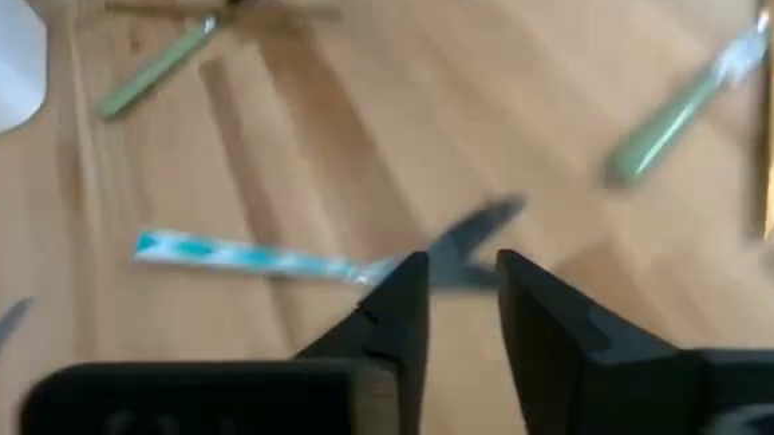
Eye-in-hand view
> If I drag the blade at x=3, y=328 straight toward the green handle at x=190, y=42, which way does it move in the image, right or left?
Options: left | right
right
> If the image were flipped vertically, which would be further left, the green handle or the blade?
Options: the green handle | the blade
the blade
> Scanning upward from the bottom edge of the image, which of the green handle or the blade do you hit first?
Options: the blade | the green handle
the blade
